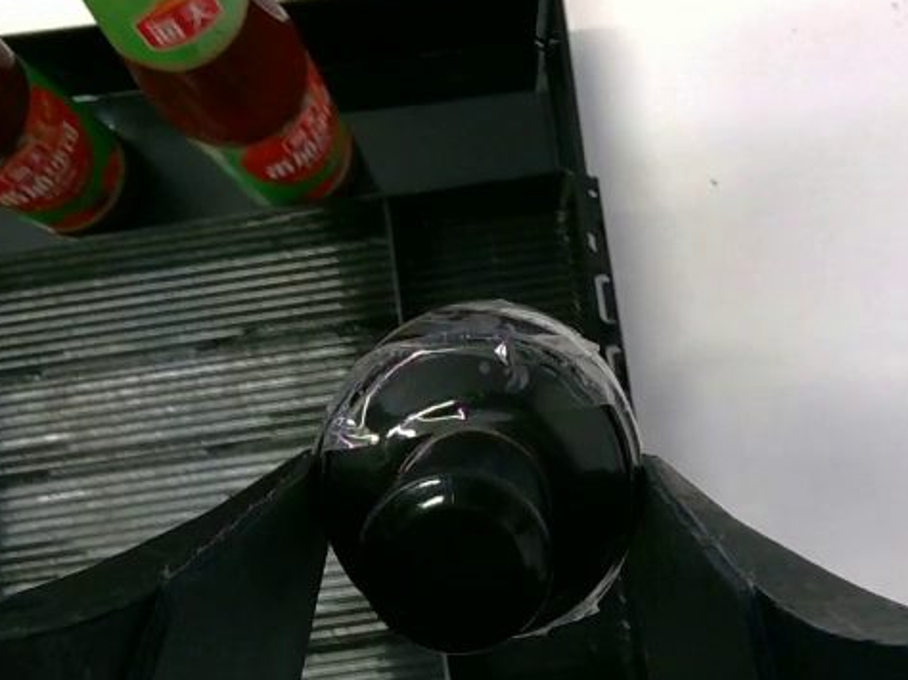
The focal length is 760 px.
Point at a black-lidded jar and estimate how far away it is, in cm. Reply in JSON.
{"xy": [481, 449], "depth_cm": 11.1}
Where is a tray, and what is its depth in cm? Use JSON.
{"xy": [81, 391], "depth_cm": 31.3}
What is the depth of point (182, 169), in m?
0.33
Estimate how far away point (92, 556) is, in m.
0.30
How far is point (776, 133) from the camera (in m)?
0.34
